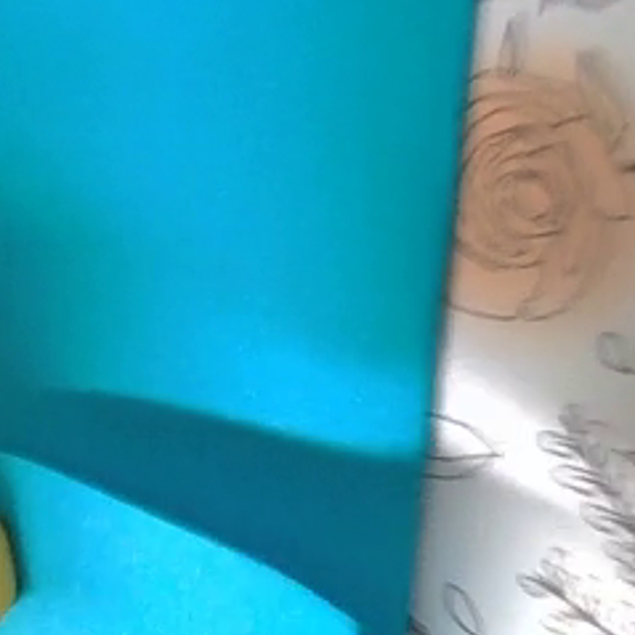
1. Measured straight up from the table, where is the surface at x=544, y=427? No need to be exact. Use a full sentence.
Relative to the table, the height of the surface at x=544, y=427 is 0 centimeters.
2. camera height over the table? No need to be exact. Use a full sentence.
The camera is 10 centimeters above the table.
